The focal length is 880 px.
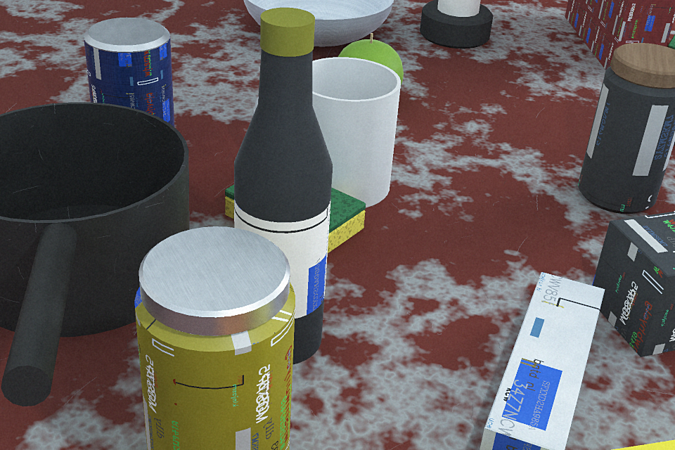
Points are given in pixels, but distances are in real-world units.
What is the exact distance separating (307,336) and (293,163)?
132 millimetres

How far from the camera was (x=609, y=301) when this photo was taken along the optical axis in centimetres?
64.1

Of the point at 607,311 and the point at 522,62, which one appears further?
the point at 522,62

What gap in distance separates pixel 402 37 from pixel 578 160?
33.2 centimetres

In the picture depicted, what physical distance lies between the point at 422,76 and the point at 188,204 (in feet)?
1.455

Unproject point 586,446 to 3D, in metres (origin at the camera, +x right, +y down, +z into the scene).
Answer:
(0.154, 0.137, 0.542)

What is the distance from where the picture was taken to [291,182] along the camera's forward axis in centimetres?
50.9

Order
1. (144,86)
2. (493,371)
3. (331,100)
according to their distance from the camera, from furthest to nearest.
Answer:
(144,86), (331,100), (493,371)

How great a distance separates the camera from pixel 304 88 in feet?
1.622

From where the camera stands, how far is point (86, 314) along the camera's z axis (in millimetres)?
590

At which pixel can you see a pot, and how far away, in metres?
(109, 247), 0.567 metres

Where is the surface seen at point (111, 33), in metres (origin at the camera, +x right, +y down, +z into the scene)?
(-0.196, -0.166, 0.762)

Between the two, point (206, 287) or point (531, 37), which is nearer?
point (206, 287)

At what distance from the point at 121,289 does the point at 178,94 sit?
1.230 feet

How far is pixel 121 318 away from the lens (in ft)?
1.984

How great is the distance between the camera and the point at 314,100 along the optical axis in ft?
2.310

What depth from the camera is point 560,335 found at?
0.572 meters

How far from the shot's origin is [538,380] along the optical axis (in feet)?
1.753
